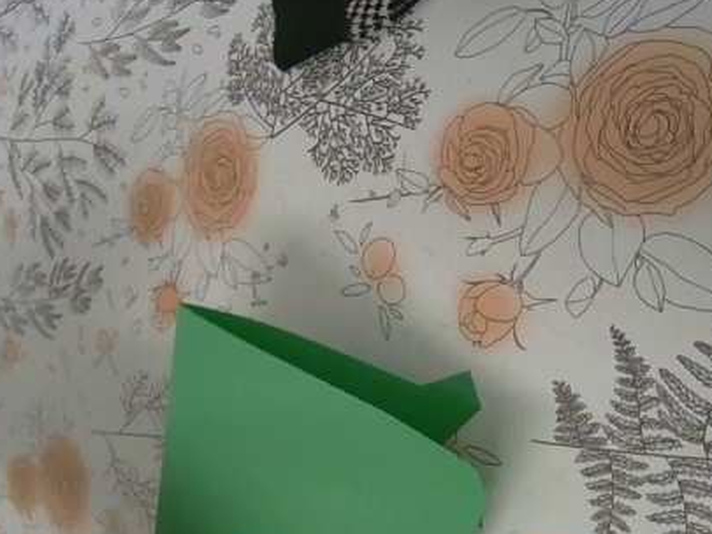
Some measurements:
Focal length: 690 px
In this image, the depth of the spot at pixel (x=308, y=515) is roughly 189 millimeters.
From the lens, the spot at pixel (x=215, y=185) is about 249 millimeters away.
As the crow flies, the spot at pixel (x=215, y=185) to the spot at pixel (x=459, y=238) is 103 millimeters.
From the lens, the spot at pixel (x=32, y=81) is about 338 millimeters away.
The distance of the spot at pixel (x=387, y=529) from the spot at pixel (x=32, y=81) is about 273 millimeters.
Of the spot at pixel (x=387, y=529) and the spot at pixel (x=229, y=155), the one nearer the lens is the spot at pixel (x=387, y=529).
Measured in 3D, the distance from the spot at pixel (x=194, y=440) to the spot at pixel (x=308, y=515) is 42 millimeters.
